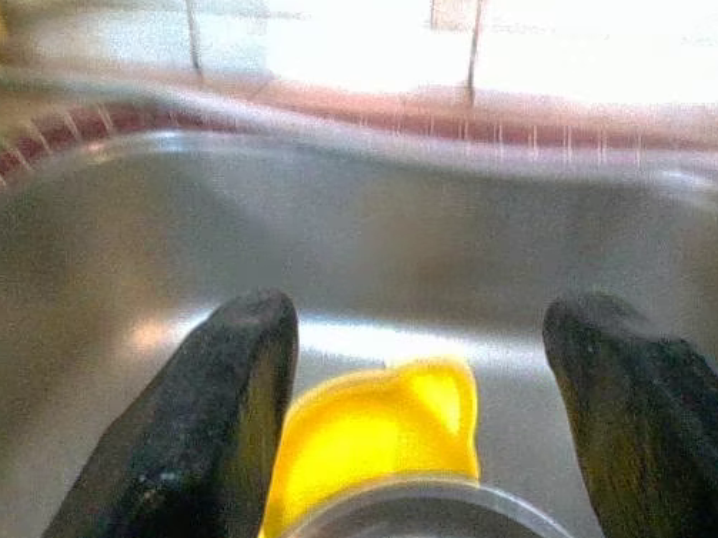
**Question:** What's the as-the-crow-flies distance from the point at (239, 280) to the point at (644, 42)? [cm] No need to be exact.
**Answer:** 30 centimetres.

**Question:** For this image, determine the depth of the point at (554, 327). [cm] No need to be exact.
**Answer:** 10 centimetres.

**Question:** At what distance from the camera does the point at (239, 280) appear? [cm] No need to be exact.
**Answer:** 38 centimetres.

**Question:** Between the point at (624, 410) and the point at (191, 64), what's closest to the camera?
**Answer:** The point at (624, 410).

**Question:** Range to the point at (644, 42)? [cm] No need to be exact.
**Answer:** 35 centimetres.

